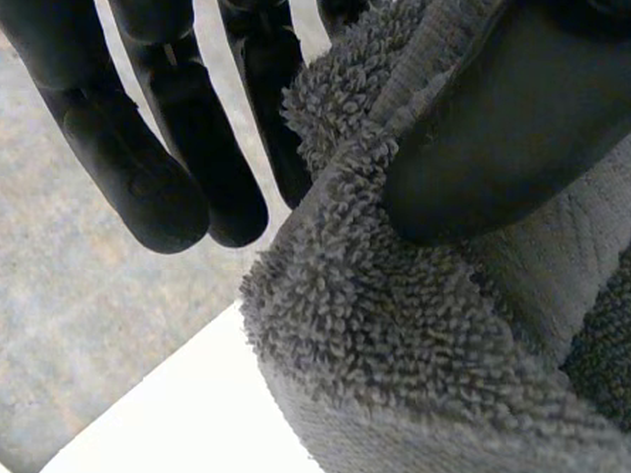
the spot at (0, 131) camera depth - 621 millimetres.
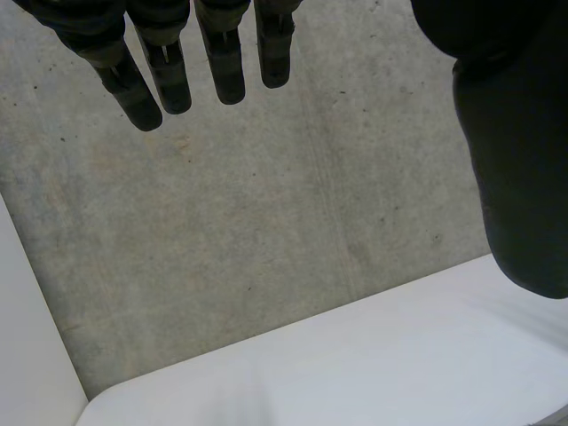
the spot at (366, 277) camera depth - 749 millimetres.
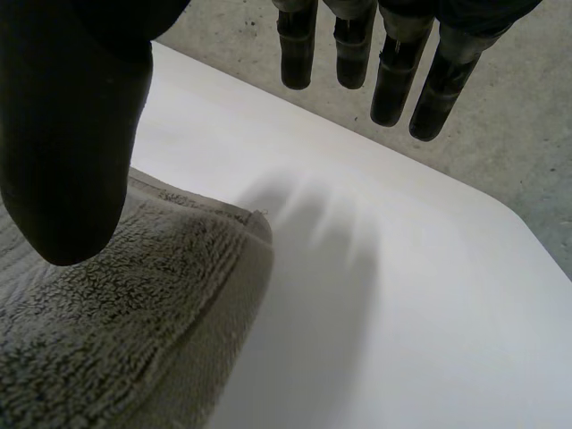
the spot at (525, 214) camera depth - 504 millimetres.
